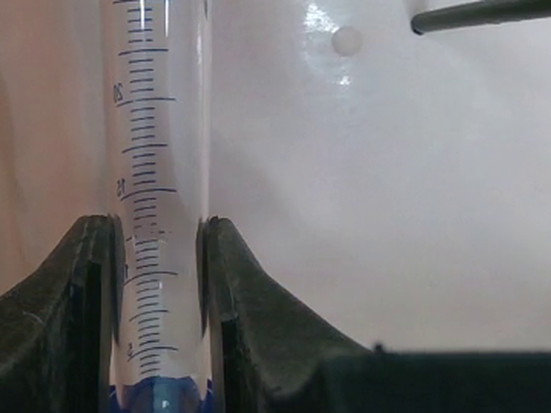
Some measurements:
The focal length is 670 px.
- From where the camera stands, is pixel <263, 118> or pixel <235, 356> closer?
- Pixel <235, 356>
- How far does the camera sit from pixel <255, 154> in centimetres?
- 19.9 cm
- Tell me which of pixel <327, 277> and pixel <257, 13> sits nearer to the lens.
- Pixel <257, 13>
- depth from camera for pixel <524, 34>
Measure in centimetres.
- 19.5 cm
- What's the depth to pixel <478, 320> in centimetres?
- 23.4 cm
